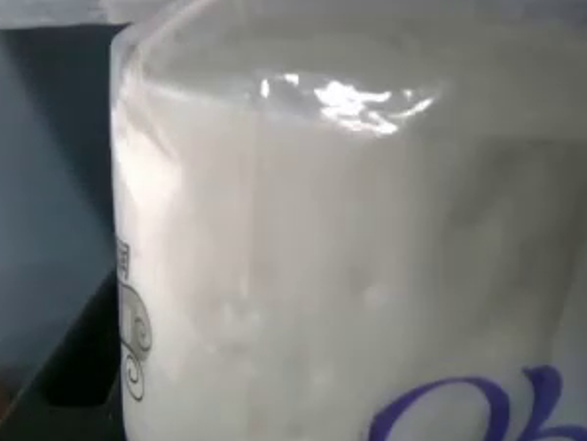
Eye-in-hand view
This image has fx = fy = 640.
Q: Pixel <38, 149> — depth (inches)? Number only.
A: 17.3
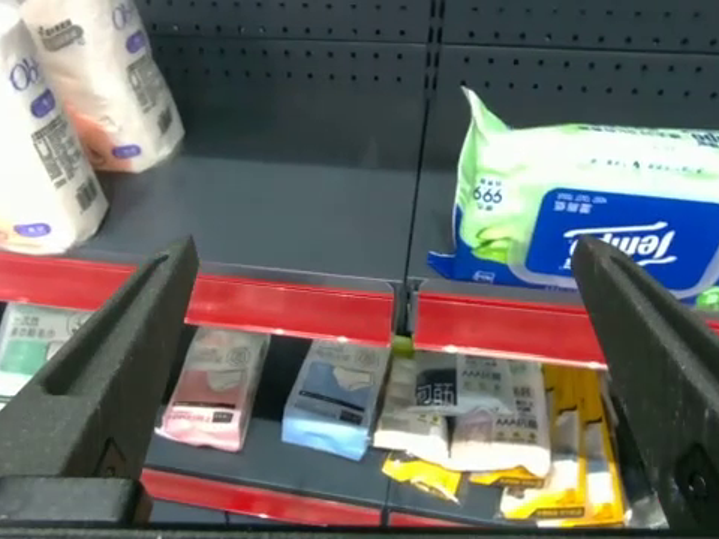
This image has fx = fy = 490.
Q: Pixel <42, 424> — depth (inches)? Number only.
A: 2.9
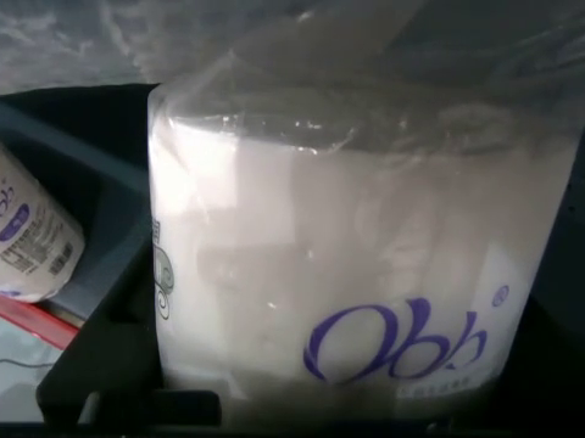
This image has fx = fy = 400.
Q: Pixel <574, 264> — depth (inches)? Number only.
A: 15.7
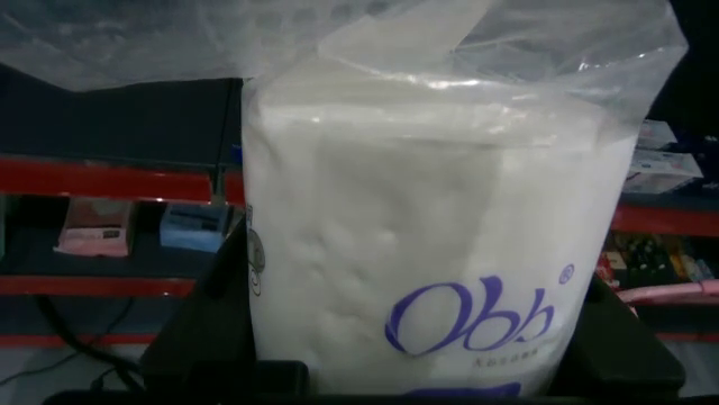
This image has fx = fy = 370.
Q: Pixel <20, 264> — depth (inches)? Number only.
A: 27.1
